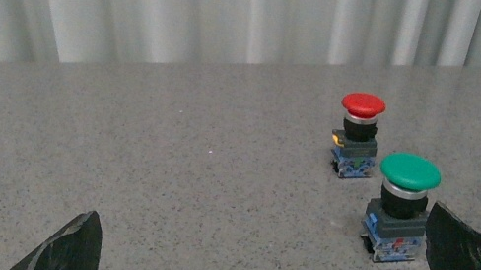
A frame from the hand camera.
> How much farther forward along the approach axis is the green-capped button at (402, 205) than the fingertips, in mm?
It's 128 mm.
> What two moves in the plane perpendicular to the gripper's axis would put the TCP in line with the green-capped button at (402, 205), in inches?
The sideways and vertical offset from the gripper's axis to the green-capped button at (402, 205) is 4.5 in to the right and 4.1 in down.
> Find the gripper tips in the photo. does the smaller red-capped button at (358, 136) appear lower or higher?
The smaller red-capped button at (358, 136) is higher in the photo.
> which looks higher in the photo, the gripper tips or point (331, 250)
The gripper tips are higher in the photo.
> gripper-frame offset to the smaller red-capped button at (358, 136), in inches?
Shift 4.6 in to the right, 4.4 in down and 9.1 in forward.
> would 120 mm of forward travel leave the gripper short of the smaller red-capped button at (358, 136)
Yep
